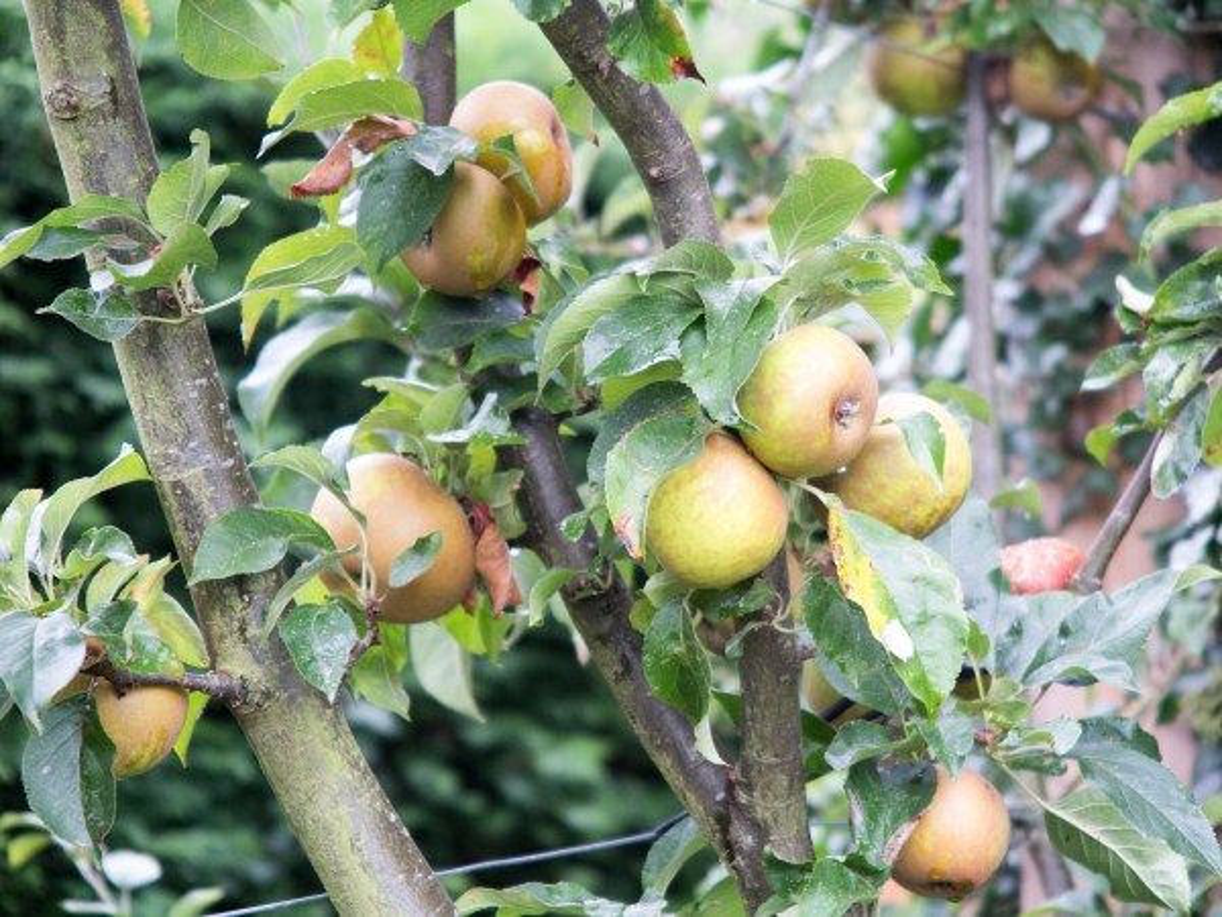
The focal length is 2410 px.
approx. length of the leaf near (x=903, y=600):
0.085 m.
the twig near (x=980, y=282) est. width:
0.020 m.
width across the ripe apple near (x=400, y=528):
0.077 m.
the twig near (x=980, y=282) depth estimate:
1.665 m.
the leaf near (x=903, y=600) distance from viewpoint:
0.914 m.
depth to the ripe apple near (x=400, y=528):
1.042 m.
